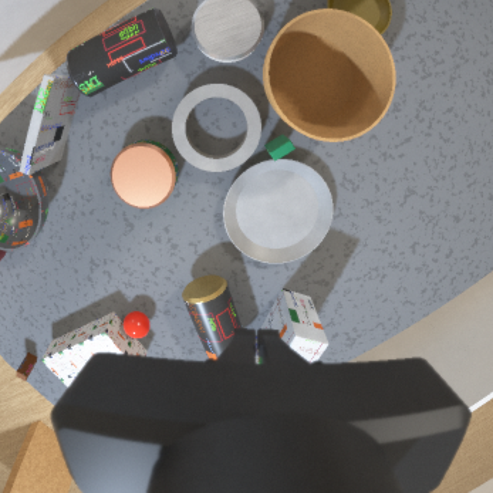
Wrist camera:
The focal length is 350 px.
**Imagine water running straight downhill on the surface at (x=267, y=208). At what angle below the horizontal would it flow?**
0 degrees

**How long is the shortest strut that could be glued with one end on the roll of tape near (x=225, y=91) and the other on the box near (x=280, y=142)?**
11 millimetres

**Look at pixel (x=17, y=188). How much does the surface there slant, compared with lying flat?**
0 degrees

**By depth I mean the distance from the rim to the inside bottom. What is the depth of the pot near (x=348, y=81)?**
97 millimetres

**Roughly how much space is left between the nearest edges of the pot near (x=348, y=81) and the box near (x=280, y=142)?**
15 millimetres

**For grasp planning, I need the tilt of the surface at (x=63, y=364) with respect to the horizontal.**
0 degrees

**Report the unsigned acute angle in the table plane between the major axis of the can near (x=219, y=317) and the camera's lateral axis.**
76 degrees

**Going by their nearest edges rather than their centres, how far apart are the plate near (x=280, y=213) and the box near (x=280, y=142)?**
6 millimetres

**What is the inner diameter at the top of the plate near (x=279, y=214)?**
146 millimetres

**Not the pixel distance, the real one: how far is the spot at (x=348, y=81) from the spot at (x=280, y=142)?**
128 millimetres

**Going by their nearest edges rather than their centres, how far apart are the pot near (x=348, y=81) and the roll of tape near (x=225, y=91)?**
18 millimetres

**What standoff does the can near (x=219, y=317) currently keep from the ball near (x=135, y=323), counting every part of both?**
73 millimetres

